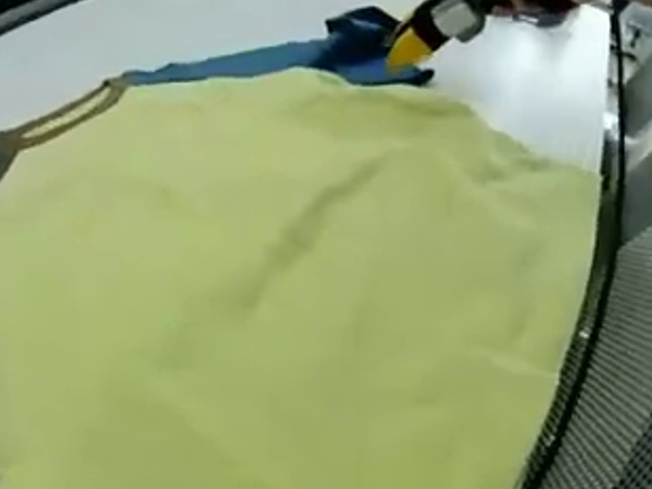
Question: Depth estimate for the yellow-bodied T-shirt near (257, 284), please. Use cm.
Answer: ~19.5 cm

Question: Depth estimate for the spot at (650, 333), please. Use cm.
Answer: ~16.2 cm

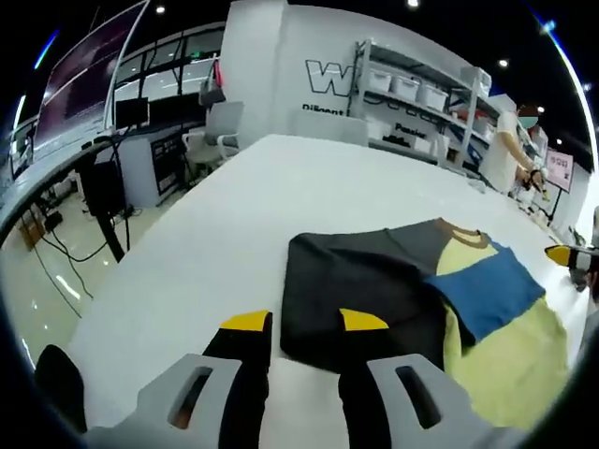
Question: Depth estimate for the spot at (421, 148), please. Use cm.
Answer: ~195.8 cm

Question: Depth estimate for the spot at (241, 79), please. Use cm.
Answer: ~179.3 cm

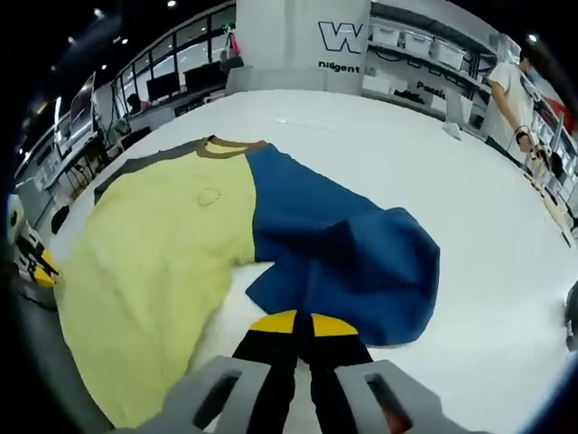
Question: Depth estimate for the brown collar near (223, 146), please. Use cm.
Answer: ~29.5 cm

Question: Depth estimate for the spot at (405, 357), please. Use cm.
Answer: ~9.3 cm

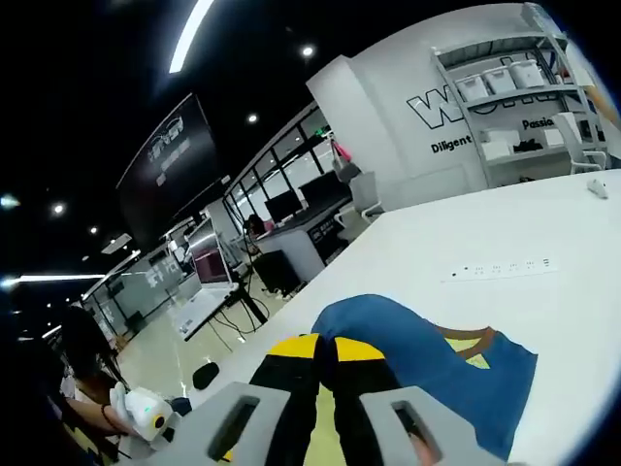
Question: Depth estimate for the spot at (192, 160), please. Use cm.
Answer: ~49.3 cm

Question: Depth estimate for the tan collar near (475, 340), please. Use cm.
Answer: ~21.5 cm

